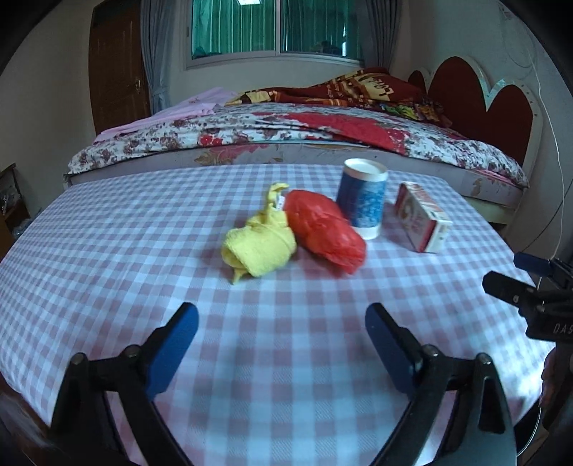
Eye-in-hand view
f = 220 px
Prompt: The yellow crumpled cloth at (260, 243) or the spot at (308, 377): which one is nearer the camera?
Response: The spot at (308, 377)

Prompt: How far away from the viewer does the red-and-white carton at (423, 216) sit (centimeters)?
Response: 22 cm

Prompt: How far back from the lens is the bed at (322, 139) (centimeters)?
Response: 49 cm

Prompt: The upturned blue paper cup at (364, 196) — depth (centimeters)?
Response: 23 cm

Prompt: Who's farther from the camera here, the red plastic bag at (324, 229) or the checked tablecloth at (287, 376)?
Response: The red plastic bag

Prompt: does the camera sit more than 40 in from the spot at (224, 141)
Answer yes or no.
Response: No

